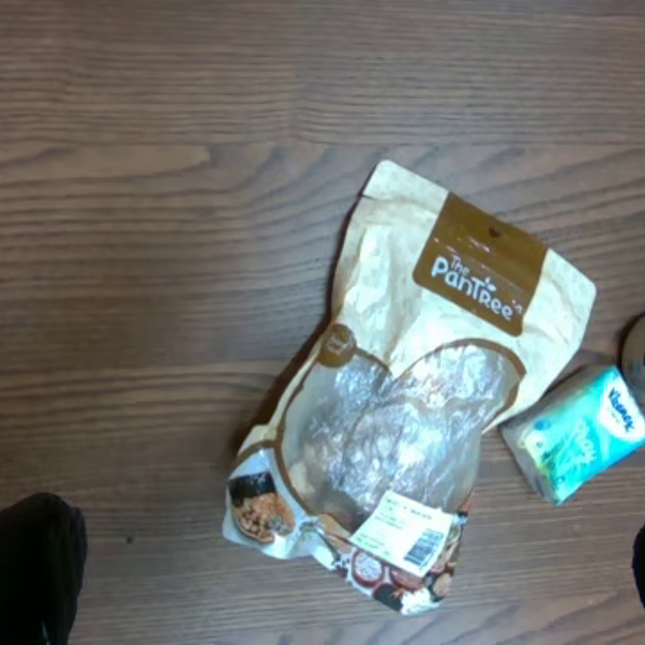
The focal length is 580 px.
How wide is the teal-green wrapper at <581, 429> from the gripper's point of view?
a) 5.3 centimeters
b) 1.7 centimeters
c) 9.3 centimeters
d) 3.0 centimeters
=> a
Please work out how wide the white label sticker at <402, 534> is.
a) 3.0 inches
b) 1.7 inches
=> b
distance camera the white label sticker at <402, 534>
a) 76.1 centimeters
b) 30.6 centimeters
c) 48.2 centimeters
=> b
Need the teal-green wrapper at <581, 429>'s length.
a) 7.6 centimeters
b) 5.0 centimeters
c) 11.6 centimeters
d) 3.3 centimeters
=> a
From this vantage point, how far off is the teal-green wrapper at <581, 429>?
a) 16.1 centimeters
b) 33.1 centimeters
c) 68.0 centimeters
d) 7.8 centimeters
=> b
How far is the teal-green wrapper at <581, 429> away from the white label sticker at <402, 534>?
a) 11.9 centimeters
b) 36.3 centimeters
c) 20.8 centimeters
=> a
